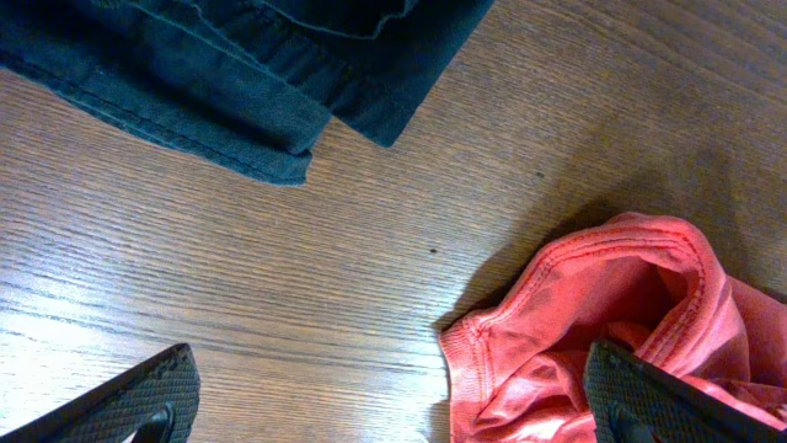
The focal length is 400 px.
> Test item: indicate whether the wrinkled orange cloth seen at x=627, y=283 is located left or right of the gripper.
right
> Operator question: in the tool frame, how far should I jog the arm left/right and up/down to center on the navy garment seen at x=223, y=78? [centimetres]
left 4.3, then up 6.1
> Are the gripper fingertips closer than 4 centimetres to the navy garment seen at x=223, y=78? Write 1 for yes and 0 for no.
0
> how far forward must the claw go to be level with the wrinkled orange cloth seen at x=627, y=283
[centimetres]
7.5
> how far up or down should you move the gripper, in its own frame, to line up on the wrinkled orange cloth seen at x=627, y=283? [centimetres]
down 2.9
